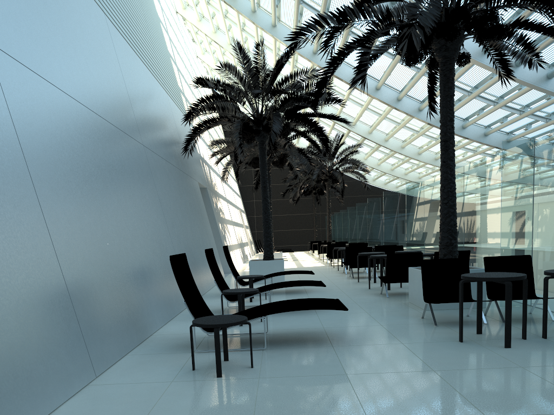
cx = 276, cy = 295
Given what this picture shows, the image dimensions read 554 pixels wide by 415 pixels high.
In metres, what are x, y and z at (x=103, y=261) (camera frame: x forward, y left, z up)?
(5.64, 2.08, 0.41)

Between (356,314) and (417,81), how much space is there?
12.5 m

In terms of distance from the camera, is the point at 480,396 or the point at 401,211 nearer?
the point at 480,396

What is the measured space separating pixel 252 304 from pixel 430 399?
5.91 m

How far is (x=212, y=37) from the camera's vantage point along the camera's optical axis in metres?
24.4

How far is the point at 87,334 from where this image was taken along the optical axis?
4.74 metres

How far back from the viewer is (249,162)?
1920cm

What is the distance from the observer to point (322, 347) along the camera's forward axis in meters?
5.52

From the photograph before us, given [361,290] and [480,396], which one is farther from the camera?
[361,290]

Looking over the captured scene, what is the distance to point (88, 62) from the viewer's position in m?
7.18

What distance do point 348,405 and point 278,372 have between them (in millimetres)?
1103

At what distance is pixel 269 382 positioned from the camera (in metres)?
4.30

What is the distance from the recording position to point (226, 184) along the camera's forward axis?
26581 mm

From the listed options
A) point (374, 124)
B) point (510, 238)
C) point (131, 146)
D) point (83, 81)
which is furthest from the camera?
point (374, 124)

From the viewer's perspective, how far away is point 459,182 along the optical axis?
10246mm

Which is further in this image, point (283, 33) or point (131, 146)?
point (283, 33)

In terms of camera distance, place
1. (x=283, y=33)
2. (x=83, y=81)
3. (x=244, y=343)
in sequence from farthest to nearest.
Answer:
(x=283, y=33), (x=83, y=81), (x=244, y=343)

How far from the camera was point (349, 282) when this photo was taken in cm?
1269

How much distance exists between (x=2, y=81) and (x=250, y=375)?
3602mm

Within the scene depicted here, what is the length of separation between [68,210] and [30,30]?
2158mm

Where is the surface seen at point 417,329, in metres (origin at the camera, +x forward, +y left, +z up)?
(6.27, -1.87, -0.46)

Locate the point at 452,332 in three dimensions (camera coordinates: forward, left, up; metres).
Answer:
(6.05, -2.25, -0.47)

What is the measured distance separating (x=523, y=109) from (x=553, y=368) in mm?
15110
